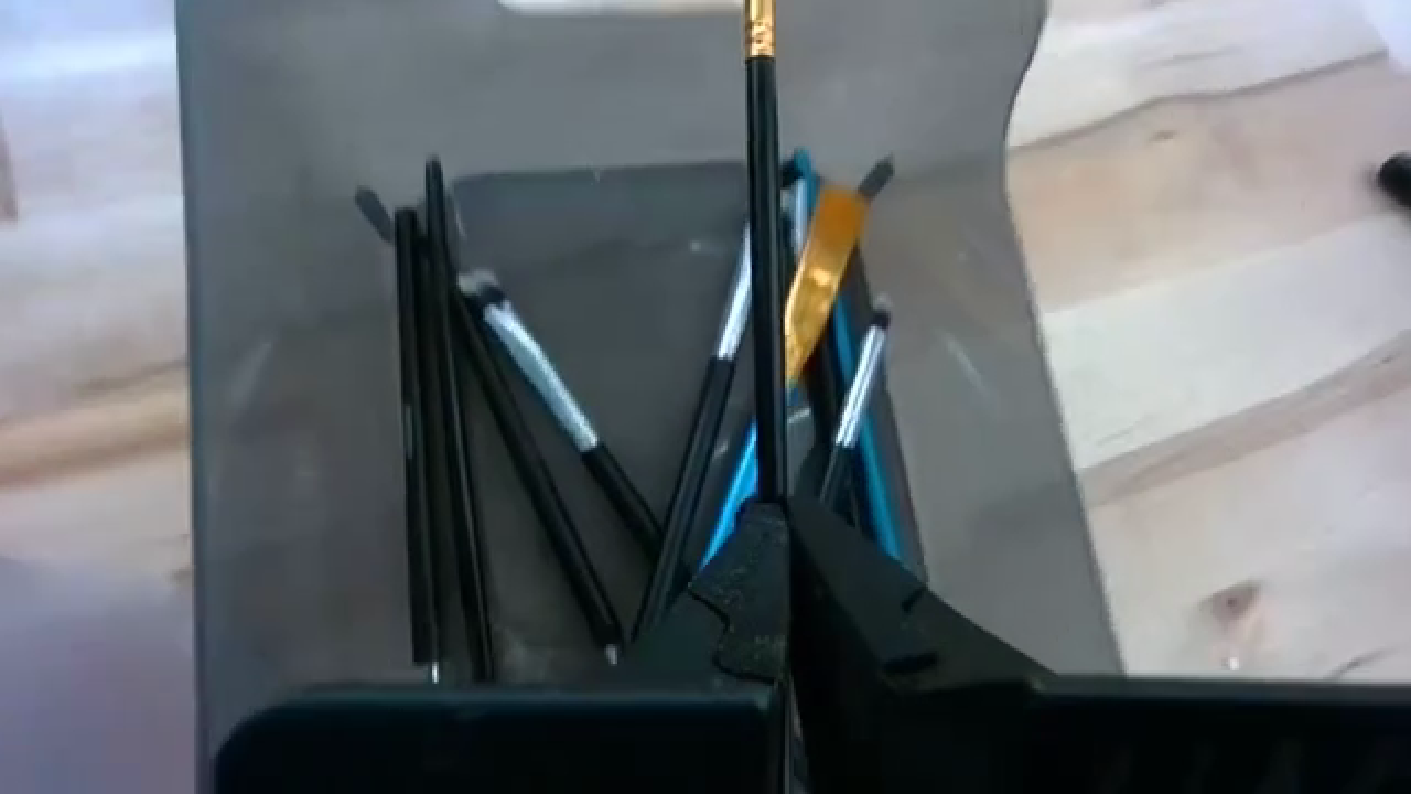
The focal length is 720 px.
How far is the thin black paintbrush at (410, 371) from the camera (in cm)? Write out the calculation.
True size ~ 10.7 cm
Edge pixels: (402, 210), (426, 666)
Size in pixels = sqrt((426 - 402)**2 + (666 - 210)**2) = 457 px
Distance from the camera = focal length * true size / size in pixels = 720 * 10.7 / 457 = 16.9 cm
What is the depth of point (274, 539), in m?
0.16
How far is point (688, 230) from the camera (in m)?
0.19
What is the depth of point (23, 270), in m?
0.16
